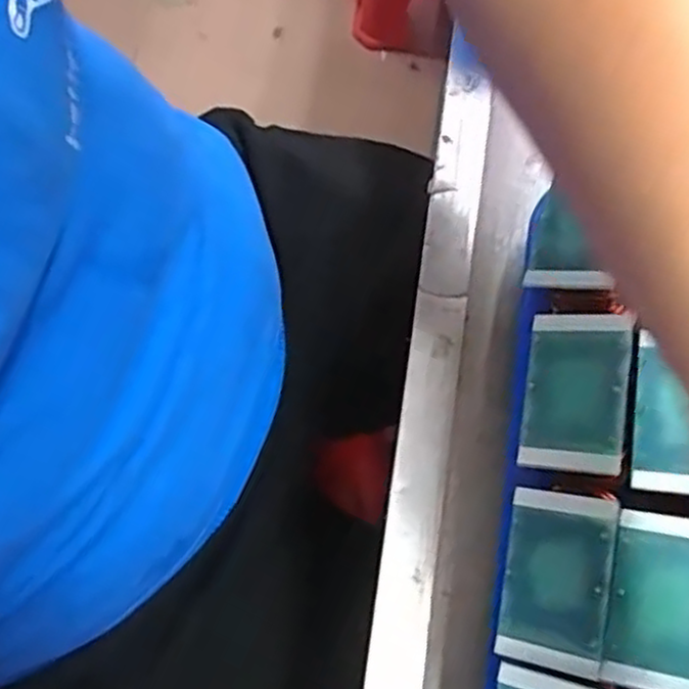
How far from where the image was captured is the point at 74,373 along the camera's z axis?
27.4 cm

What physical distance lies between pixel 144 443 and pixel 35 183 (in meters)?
0.130

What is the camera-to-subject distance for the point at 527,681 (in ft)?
0.671

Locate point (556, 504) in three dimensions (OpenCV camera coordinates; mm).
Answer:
(63, 48, 218)

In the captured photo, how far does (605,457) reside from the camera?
0.730 ft

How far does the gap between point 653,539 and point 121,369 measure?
0.198 metres

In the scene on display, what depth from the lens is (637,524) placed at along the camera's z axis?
0.721ft

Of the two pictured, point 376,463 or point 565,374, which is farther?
point 376,463

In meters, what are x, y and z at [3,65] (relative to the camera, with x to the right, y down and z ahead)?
(-0.088, -0.071, 0.199)

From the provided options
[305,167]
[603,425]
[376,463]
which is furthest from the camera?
[376,463]

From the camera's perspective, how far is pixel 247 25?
1249 millimetres

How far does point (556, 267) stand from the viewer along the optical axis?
24.8cm

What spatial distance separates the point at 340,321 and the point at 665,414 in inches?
10.63

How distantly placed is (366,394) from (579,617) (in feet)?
0.939

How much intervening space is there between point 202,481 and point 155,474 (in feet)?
0.093

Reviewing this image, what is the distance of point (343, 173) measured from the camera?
444 millimetres

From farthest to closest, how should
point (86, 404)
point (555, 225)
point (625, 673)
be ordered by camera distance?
point (86, 404) > point (555, 225) > point (625, 673)

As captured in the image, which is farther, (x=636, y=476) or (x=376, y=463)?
(x=376, y=463)

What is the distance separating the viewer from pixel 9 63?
0.662ft

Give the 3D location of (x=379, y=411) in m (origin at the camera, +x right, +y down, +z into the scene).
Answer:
(0.023, 0.045, 0.486)

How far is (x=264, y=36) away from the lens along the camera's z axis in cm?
126.1

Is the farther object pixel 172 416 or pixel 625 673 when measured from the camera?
pixel 172 416

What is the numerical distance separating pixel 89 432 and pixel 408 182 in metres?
0.239
